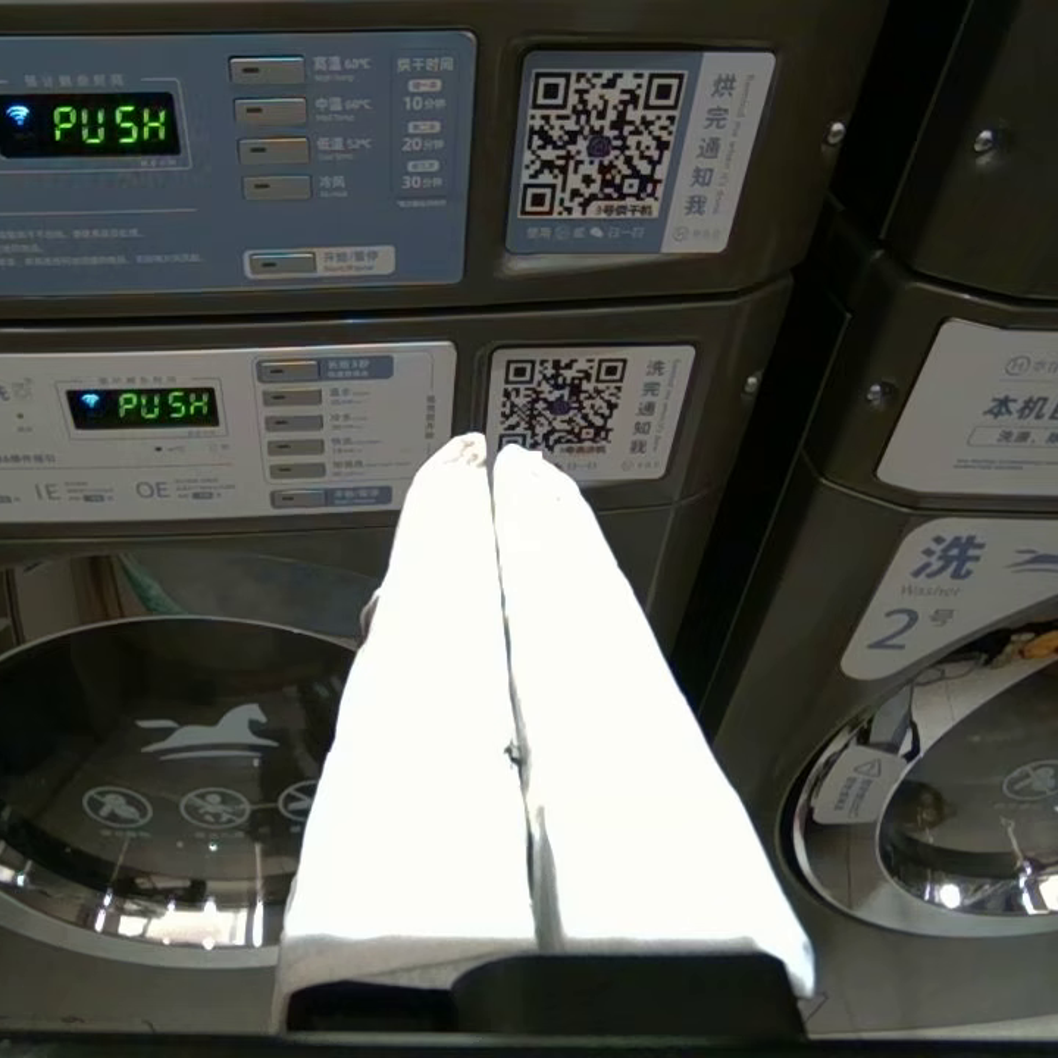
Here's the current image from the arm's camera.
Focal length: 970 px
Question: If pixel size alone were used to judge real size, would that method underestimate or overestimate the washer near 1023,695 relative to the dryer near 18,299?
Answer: Underestimate

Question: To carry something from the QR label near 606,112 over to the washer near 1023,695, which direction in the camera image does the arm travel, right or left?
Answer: Right

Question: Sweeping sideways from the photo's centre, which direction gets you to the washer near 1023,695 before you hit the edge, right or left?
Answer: Right

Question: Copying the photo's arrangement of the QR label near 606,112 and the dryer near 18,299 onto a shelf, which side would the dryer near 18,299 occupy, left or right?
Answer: Left

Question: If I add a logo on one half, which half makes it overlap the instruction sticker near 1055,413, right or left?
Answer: Right

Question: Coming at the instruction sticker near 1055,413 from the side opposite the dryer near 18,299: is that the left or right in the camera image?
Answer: Right

